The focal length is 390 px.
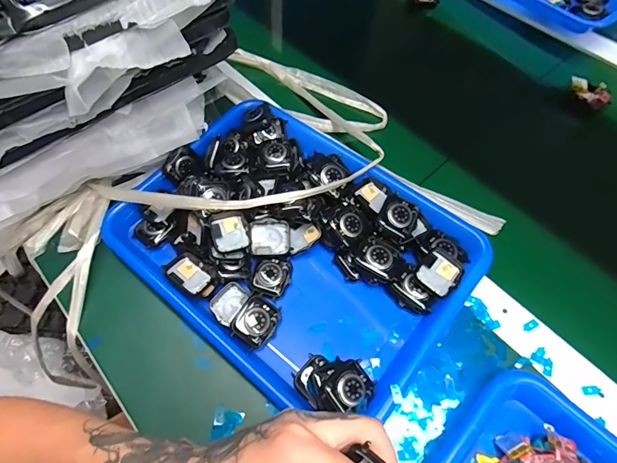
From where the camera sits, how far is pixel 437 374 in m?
0.36

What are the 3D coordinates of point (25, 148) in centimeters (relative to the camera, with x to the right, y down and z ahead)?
(-24.3, -7.1, 32.1)

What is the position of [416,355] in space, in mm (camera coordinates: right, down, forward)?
(92, 107, 345)

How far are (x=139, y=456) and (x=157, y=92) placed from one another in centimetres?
31.3

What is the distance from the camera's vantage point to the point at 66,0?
271 millimetres

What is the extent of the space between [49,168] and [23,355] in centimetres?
62.1

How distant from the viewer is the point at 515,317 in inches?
15.29

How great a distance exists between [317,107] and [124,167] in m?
0.25

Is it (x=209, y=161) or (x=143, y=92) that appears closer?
(x=143, y=92)

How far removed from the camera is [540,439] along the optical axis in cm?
33.0

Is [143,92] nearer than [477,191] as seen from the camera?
Yes

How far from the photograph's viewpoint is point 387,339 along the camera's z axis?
37.2cm

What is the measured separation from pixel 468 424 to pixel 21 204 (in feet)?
1.42

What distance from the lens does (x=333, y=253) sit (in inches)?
16.06

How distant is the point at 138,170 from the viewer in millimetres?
436

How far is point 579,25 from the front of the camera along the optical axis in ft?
1.84

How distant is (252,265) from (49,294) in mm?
207

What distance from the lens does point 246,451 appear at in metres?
0.21

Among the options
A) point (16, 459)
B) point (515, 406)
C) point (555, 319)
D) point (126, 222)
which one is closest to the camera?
point (16, 459)

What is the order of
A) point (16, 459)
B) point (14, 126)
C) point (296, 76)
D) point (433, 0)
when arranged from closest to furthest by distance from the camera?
point (16, 459) → point (14, 126) → point (296, 76) → point (433, 0)

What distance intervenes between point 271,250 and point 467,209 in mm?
218

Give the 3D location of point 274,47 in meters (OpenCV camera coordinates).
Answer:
(-0.098, -0.517, 1.103)

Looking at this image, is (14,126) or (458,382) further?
(458,382)
